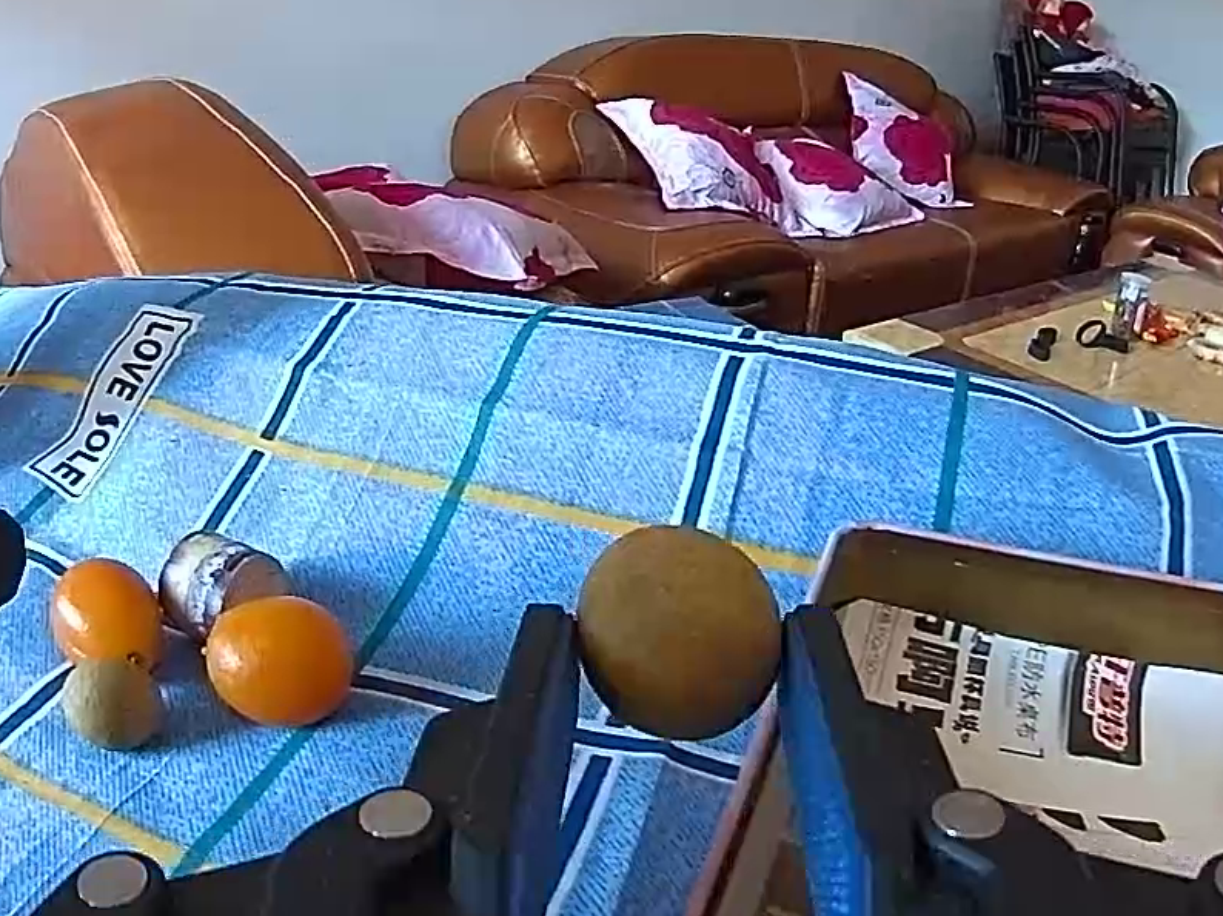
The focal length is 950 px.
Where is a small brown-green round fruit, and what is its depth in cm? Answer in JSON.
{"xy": [678, 616], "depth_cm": 10.9}
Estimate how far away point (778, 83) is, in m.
2.862
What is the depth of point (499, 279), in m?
1.374
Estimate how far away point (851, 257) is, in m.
2.261
